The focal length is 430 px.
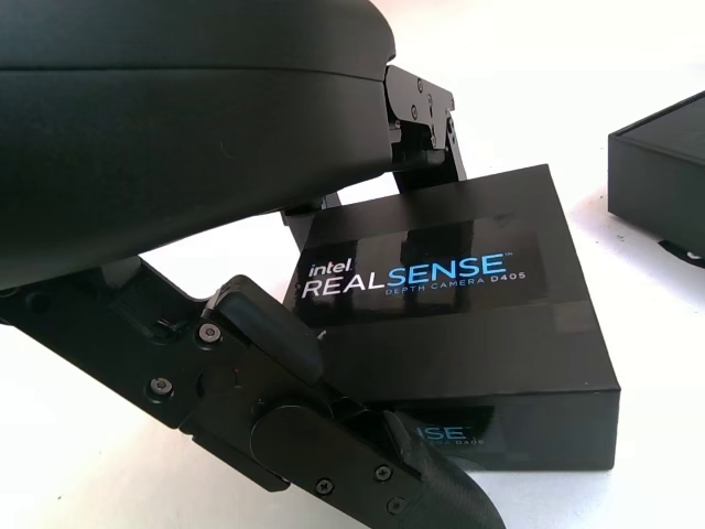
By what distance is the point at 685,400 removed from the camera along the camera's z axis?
0.105m

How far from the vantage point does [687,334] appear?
11.8 cm

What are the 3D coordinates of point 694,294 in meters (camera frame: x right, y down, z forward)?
(0.101, 0.010, 0.126)

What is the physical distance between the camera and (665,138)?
0.124m

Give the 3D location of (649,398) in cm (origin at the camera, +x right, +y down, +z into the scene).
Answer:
(7.5, 3.5, 10.8)

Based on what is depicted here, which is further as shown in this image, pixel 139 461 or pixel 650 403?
pixel 139 461

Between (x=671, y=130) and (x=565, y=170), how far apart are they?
0.050 meters

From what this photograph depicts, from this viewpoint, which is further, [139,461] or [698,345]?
[139,461]

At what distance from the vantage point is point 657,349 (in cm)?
11.8

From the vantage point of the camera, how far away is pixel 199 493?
12.9cm

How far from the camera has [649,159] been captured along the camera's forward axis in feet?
0.416

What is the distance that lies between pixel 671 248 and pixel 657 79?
0.098m

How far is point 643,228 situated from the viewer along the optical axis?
14.4 cm

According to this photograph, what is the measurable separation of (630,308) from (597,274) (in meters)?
0.015

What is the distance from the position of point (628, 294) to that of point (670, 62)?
0.431 feet

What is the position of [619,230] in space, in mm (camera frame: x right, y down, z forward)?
(91, -10, 146)

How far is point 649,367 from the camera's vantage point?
114mm

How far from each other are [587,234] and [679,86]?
9.0 centimetres

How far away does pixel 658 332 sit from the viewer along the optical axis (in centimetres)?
12.1
